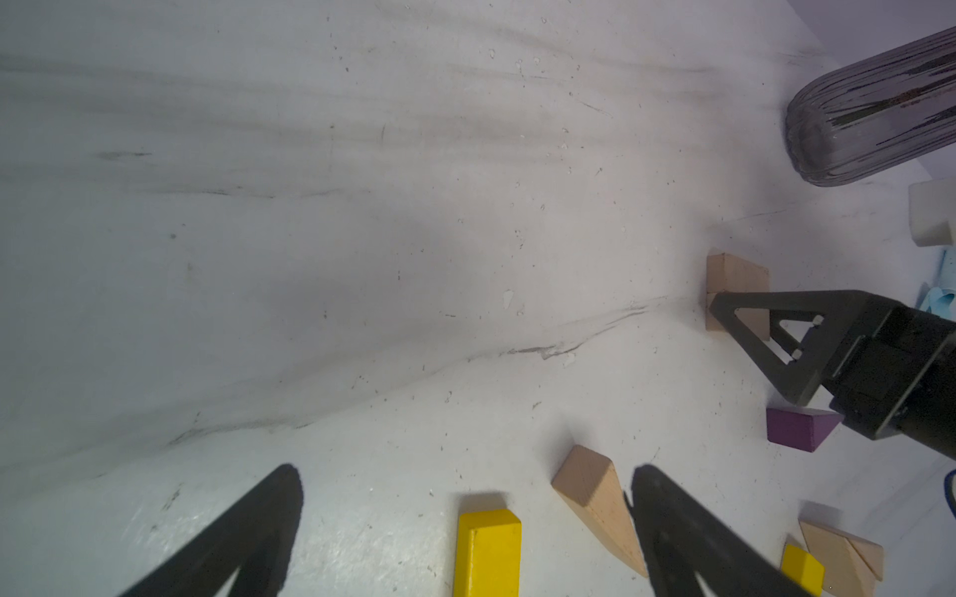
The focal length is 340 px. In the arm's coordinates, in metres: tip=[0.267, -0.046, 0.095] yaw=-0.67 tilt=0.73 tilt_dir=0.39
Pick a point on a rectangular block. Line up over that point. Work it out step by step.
Rectangular block: pixel (489, 531)
Going straight down, the gripper lands at: (408, 428)
Offset right in the picture ≈ 0.038 m
Offset up in the picture ≈ -0.045 m
Picture right, in the arm's axes = (cos(yaw), sin(yaw)) = (cos(-0.67), sin(-0.67)) = (0.784, -0.621)
Picture up, in the arm's axes = (-sin(yaw), cos(yaw)) = (0.621, 0.784)
Move = offset right * picture right + offset up * picture up = 0.038 * (0.784, -0.621) + (-0.045) * (0.621, 0.784) = (0.002, -0.059) m
Goal = tip + move = (0.267, -0.046) + (0.002, -0.059) = (0.269, -0.105) m
Length of the move = sqrt(0.002^2 + (-0.059)^2) = 0.059 m
Lined up before moving (within 0.02 m)? 0.059 >= 0.02, so no
